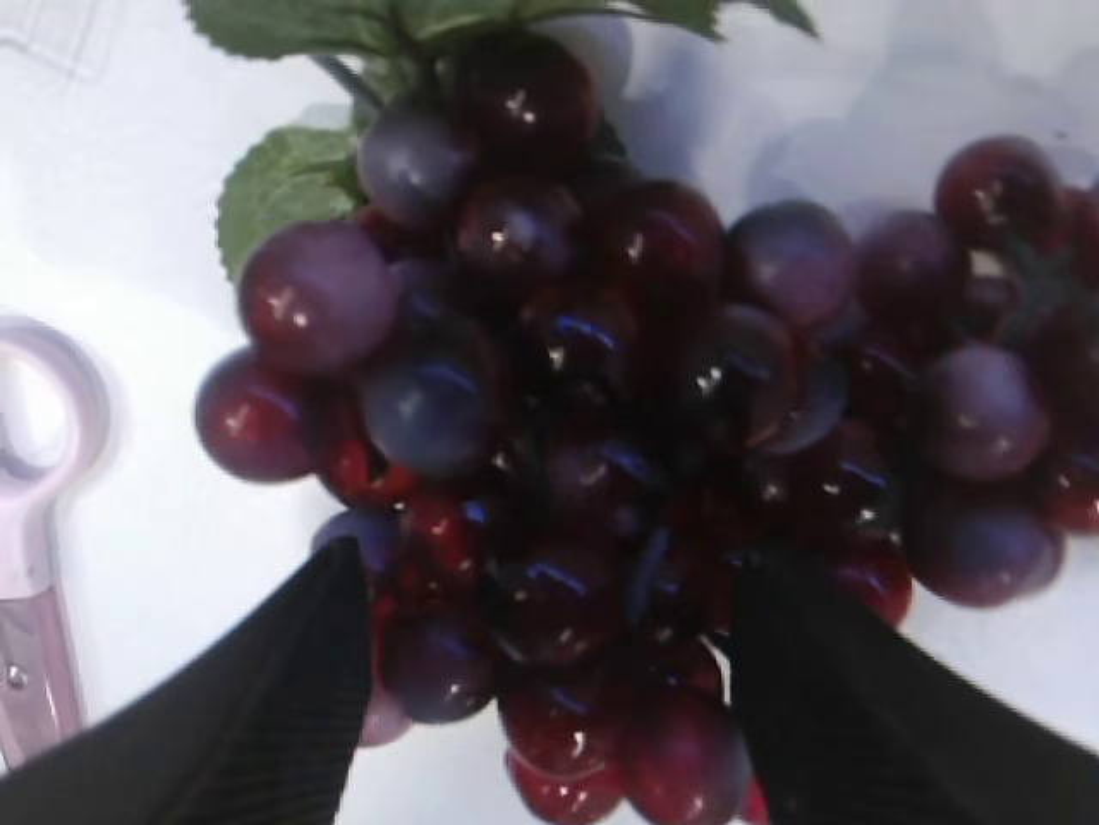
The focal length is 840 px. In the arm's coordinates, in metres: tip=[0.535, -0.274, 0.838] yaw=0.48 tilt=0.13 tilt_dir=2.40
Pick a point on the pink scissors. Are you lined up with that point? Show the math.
Pink scissors: at (40, 695)
Going straight down, the gripper lands at: (544, 556)
Offset right in the picture ≈ -0.106 m
Offset up in the picture ≈ -0.055 m
Picture right, in the arm's axes = (cos(yaw), sin(yaw)) = (cos(0.48), sin(0.48)) = (0.887, 0.462)
Picture up, in the arm's axes = (-sin(yaw), cos(yaw)) = (-0.462, 0.887)
Move = offset right × picture right + offset up × picture up = -0.106 × (0.887, 0.462) + (-0.055) × (-0.462, 0.887) = (-0.069, -0.098) m
New position = tip + move = (0.535, -0.274) + (-0.069, -0.098) = (0.466, -0.372) m
Distance to move = √((-0.069)² + (-0.098)²) = 0.120 m
Lined up (within 0.02 m)? 0.120 ≥ 0.02, so no
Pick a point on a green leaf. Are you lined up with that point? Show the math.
Green leaf: at (296, 176)
Going straight down, the gripper lands at: (544, 556)
Offset right in the picture ≈ -0.046 m
Offset up in the picture ≈ 0.050 m
Picture right, in the arm's axes = (cos(yaw), sin(yaw)) = (cos(0.48), sin(0.48)) = (0.887, 0.462)
Picture up, in the arm's axes = (-sin(yaw), cos(yaw)) = (-0.462, 0.887)
Move = offset right × picture right + offset up × picture up = -0.046 × (0.887, 0.462) + 0.050 × (-0.462, 0.887) = (-0.064, 0.023) m
New position = tip + move = (0.535, -0.274) + (-0.064, 0.023) = (0.471, -0.251) m
Distance to move = √((-0.064)² + 0.023²) = 0.068 m
Lined up (within 0.02 m)? 0.068 ≥ 0.02, so no
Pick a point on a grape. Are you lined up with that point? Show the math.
Grape: at (318, 291)
Going straight down, the gripper lands at: (544, 556)
Offset right in the picture ≈ -0.026 m
Offset up in the picture ≈ 0.042 m
Picture right, in the arm's axes = (cos(yaw), sin(yaw)) = (cos(0.48), sin(0.48)) = (0.887, 0.462)
Picture up, in the arm's axes = (-sin(yaw), cos(yaw)) = (-0.462, 0.887)
Move = offset right × picture right + offset up × picture up = -0.026 × (0.887, 0.462) + 0.042 × (-0.462, 0.887) = (-0.042, 0.025) m
New position = tip + move = (0.535, -0.274) + (-0.042, 0.025) = (0.493, -0.249) m
Distance to move = √((-0.042)² + 0.025²) = 0.049 m
Lined up (within 0.02 m)? 0.049 ≥ 0.02, so no
